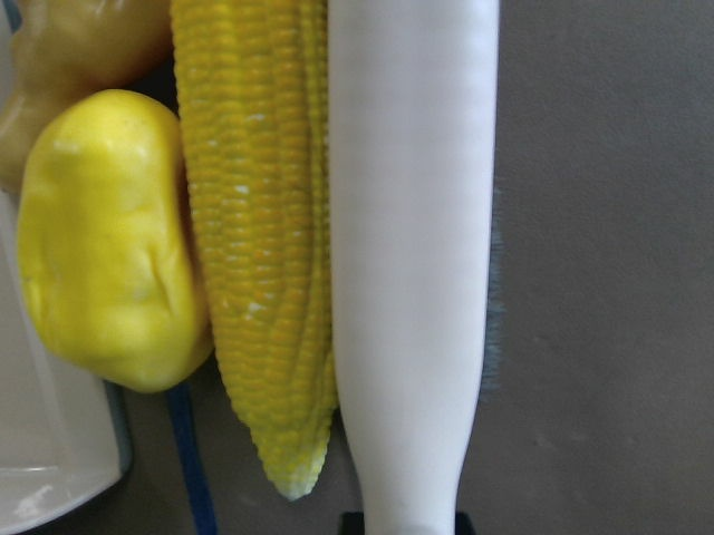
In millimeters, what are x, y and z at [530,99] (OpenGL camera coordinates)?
(56, 54, -169)

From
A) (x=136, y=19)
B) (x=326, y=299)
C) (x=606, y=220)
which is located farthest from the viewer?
(x=606, y=220)

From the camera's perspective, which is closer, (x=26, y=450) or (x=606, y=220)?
(x=606, y=220)

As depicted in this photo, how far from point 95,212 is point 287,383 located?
0.226 feet

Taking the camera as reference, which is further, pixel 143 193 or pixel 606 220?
pixel 606 220

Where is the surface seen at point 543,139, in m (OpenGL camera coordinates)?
(0.061, 0.041, -0.169)

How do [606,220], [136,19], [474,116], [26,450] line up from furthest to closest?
[26,450] > [606,220] > [136,19] > [474,116]

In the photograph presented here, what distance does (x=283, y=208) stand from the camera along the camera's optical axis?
0.413ft

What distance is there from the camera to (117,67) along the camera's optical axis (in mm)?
157

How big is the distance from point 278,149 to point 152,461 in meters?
0.150

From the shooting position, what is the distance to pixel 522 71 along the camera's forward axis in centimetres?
16.8

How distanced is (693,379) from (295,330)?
0.134 meters

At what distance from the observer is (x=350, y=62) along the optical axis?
9.9 centimetres

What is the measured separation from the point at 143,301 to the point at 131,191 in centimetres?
3.0

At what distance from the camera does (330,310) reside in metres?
0.126

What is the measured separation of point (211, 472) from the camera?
20.3 centimetres

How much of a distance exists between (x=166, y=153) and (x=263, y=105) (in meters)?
0.038

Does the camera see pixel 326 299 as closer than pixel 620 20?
Yes

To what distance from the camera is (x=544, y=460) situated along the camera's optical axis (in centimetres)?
18.0

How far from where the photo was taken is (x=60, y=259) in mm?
143

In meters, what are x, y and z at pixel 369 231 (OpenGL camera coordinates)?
(0.002, 0.007, -0.102)

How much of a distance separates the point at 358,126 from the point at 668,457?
0.158 m

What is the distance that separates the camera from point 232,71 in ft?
0.400
